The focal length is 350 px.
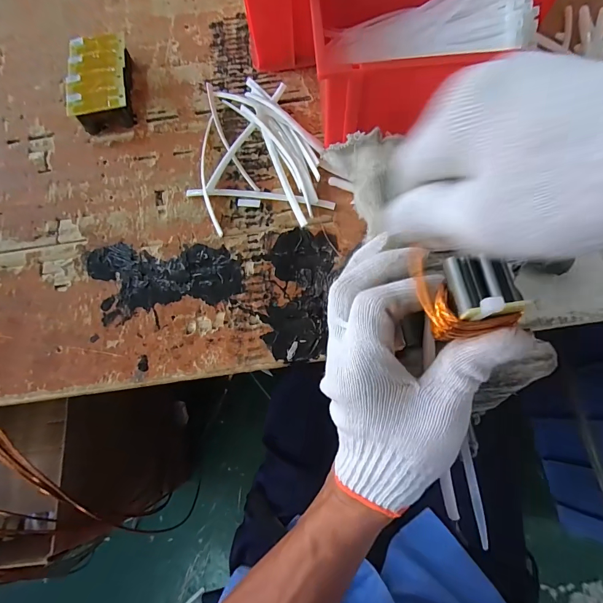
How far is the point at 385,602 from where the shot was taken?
352mm

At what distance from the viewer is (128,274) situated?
0.394 meters

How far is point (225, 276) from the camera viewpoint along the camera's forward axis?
388 mm

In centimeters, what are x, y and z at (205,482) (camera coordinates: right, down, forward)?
(-28.7, 54.2, 105.0)

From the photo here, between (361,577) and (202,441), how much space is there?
2.571ft

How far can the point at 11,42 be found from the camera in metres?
0.531

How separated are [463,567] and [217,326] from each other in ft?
1.254

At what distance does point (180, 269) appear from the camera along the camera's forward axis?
393mm

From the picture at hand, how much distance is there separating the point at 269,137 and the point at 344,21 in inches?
6.41

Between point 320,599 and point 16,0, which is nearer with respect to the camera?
point 320,599

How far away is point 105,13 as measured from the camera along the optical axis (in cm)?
54.3

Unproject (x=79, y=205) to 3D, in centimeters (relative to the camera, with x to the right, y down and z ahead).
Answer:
(-26.9, -11.7, 42.7)

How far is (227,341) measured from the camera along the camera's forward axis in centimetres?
36.8

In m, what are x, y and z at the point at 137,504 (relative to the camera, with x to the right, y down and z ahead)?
(-0.334, 0.413, 0.715)

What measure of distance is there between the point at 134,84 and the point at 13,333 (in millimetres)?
360

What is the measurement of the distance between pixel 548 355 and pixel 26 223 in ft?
1.787

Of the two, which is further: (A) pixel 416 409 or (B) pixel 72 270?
(B) pixel 72 270

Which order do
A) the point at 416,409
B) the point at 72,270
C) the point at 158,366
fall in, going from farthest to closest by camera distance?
the point at 72,270, the point at 158,366, the point at 416,409

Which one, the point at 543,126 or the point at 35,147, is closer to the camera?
the point at 543,126

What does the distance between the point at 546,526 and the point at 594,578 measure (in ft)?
0.557

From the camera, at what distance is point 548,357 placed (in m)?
0.225

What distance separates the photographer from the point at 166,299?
38.2 cm

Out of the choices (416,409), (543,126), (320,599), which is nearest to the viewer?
(543,126)
